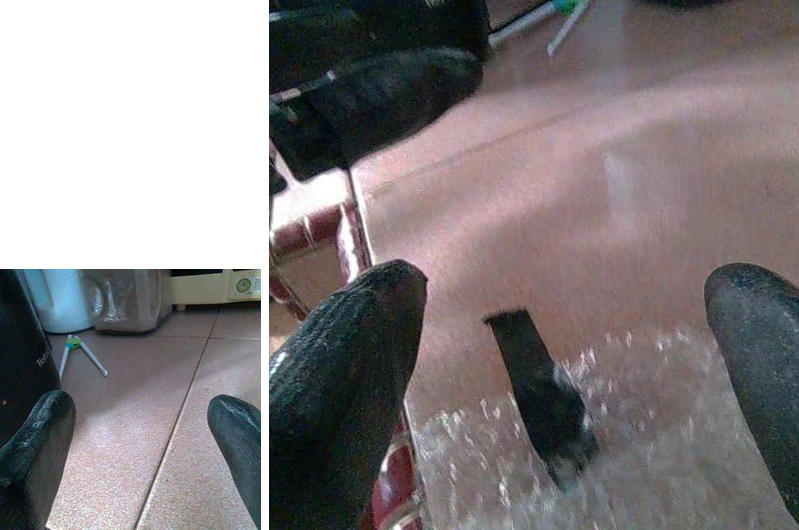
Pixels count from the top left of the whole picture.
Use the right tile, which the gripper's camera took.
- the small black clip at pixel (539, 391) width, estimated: 0.7 in
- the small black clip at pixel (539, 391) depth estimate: 5.0 in
